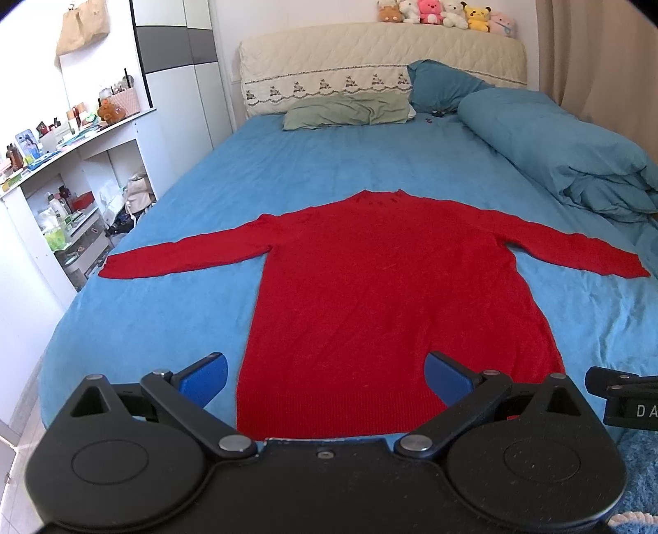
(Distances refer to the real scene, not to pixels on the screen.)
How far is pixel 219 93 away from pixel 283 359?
1.94 meters

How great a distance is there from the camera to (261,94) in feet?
5.17

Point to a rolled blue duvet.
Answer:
(566, 147)

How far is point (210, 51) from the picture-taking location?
1.36m

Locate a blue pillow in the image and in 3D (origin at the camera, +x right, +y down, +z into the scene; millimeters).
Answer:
(441, 84), at (624, -1127, 1328)

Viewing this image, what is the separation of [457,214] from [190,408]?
0.64 m

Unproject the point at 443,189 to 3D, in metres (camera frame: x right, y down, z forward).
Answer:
(0.300, -0.256, 0.723)

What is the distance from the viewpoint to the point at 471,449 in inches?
2.21

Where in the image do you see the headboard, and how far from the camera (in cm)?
[370, 57], 139.7 cm

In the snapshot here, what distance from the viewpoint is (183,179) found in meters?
0.97

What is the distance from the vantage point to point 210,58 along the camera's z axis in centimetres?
138.6

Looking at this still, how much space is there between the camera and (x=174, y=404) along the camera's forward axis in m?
0.07

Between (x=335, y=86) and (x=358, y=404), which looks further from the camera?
(x=335, y=86)

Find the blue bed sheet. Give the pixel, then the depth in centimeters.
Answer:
(163, 321), 44.9 centimeters

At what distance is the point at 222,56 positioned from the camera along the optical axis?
1489 millimetres

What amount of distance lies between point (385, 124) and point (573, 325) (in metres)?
1.24

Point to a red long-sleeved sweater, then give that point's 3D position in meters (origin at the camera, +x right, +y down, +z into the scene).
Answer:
[381,279], at (0.081, -0.013, 0.453)

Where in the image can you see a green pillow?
(348,108)

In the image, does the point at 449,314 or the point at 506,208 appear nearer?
the point at 449,314

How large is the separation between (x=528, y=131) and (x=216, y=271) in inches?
36.65

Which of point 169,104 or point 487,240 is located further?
point 169,104

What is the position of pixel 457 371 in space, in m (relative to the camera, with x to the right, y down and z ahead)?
(0.049, 0.031, 0.105)

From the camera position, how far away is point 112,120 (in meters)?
0.84
